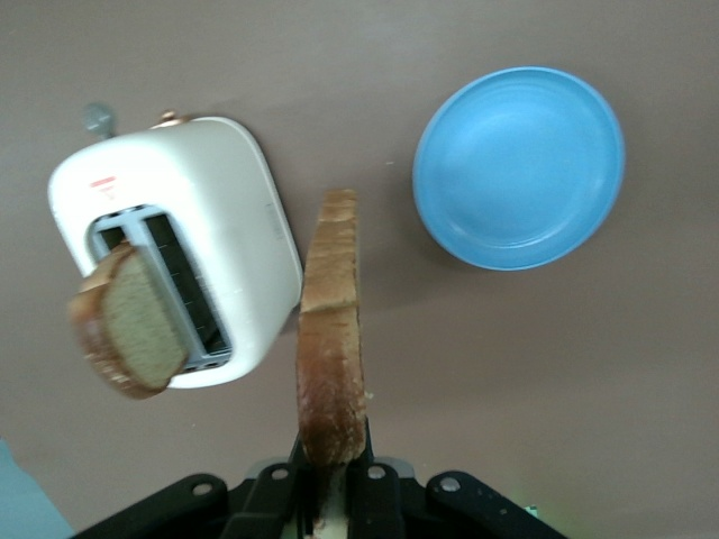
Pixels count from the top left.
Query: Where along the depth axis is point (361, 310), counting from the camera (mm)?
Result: about 529 mm
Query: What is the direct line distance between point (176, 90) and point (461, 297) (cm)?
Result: about 38.1 cm
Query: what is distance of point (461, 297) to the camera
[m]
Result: about 0.510 m
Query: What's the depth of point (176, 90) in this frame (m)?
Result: about 0.447 m
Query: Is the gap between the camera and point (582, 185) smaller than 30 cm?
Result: no
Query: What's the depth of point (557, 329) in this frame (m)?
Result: about 0.515 m
